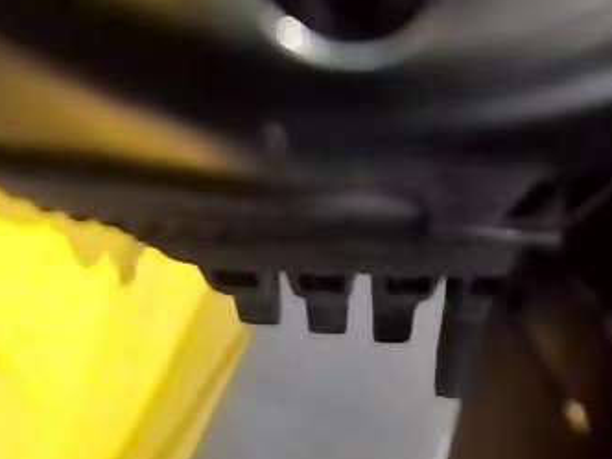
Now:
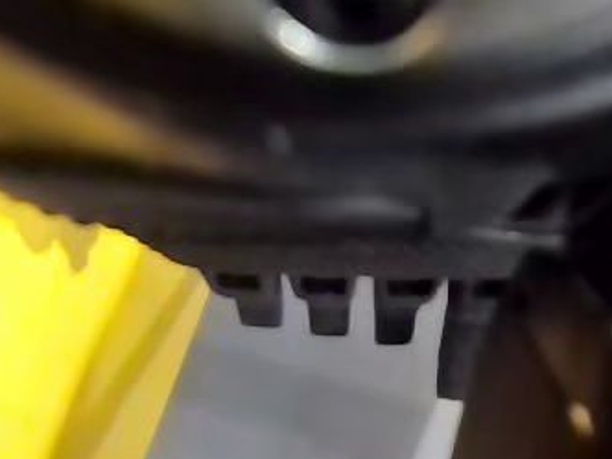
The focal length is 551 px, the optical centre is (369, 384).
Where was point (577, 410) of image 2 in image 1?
on the gripper
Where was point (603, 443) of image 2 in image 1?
on the gripper
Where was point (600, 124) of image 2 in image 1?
on the gripper
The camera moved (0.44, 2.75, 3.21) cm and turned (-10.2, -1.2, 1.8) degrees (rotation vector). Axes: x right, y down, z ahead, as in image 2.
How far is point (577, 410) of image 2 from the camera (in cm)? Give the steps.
Match in image 1: it moves with the camera, so can't triangulate
Depth ≈ 4.4 cm
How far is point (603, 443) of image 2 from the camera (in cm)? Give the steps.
Match in image 1: it moves with the camera, so can't triangulate
Depth ≈ 4.2 cm
